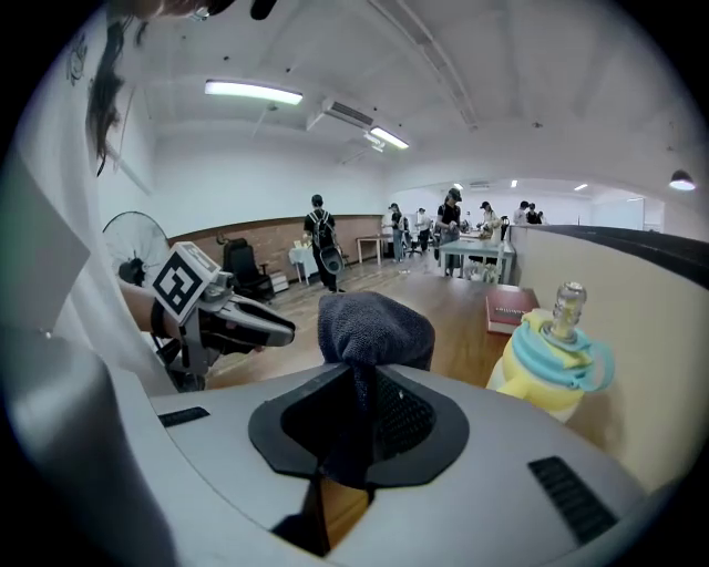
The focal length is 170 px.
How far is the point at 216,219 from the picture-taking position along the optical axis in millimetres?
2223

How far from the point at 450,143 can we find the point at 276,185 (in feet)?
13.861

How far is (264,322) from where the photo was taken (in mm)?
196

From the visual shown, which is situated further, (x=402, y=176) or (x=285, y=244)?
(x=402, y=176)

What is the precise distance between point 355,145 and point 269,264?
3475 millimetres

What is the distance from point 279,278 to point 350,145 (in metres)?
3.628

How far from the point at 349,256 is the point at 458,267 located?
2871 millimetres

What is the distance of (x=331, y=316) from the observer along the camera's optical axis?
0.118 metres

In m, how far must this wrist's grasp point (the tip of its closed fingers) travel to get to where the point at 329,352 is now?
0.017

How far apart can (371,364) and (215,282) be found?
23.2 centimetres

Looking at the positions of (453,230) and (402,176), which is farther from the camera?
(402,176)

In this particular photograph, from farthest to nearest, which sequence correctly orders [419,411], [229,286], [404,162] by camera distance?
[404,162] → [229,286] → [419,411]

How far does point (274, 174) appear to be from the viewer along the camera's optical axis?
9.000ft

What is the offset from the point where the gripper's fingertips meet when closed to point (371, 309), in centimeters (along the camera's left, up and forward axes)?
(-1.3, 3.3, 1.1)

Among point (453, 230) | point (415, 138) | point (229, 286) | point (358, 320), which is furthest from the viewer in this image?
point (415, 138)

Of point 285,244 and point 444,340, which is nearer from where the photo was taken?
point 444,340

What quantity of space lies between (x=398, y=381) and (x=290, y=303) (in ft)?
9.183

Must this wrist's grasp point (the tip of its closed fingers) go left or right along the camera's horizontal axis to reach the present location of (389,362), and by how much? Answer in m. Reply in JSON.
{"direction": "right", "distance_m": 0.024}

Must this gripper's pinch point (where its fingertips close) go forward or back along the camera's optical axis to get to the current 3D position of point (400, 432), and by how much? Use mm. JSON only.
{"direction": "back", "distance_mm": 36}

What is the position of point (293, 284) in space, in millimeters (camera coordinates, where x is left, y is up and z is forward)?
(1562, -48, 3560)

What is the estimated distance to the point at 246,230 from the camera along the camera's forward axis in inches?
105.03

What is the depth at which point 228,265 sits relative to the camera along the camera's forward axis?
6.899 feet

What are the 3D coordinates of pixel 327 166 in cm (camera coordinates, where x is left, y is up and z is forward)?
(85.4, 276.0, 348.5)

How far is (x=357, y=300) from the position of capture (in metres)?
0.125

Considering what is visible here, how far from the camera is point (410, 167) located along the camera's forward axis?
4.137m

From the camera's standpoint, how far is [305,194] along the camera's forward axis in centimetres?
328.7

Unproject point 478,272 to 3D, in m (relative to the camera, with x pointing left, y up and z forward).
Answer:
(-0.991, 0.077, 1.276)
